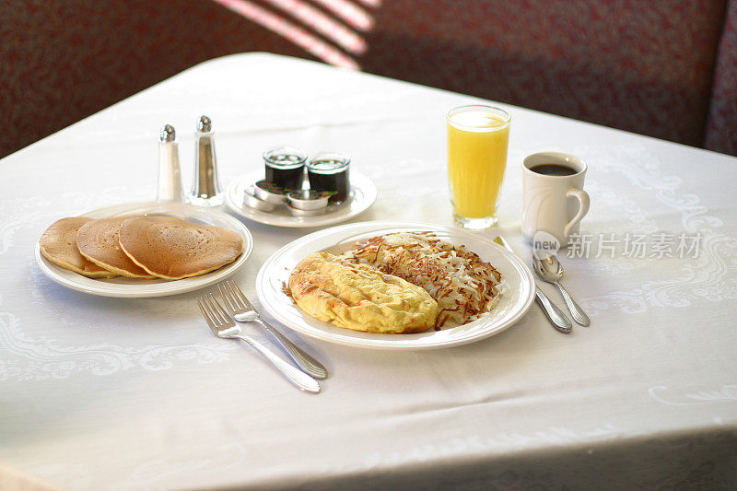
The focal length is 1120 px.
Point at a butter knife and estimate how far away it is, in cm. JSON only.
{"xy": [544, 300], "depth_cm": 107.0}
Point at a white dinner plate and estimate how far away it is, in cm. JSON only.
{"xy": [369, 340], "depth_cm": 98.0}
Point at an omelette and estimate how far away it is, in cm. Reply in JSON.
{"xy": [360, 297], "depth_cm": 101.5}
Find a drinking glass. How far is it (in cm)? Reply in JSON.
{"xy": [476, 162], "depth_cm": 124.1}
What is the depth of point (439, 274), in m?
1.061
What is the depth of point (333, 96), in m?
1.666
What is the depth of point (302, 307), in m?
1.028
